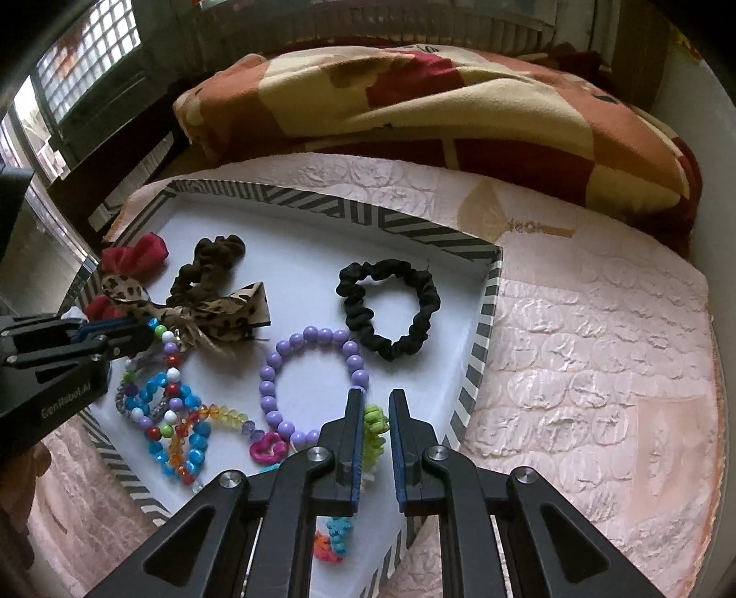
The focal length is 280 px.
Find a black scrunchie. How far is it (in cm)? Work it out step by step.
Location: (359, 316)
Opposite edges: (345, 320), (437, 292)
Apparent size = sqrt((437 - 345)**2 + (320 - 292)**2) = 96 px
Real size ~ 5.5 cm
Depth = focal length * real size / apparent size = 280 * 5.5 / 96 = 16.0 cm
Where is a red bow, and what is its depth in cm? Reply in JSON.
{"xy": [139, 260], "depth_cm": 19.0}
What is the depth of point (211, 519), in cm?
5.3
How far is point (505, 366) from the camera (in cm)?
15.7
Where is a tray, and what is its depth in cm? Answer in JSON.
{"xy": [300, 237], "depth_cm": 20.2}
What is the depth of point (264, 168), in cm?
22.0
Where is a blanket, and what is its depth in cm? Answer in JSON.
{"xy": [527, 123], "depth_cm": 15.5}
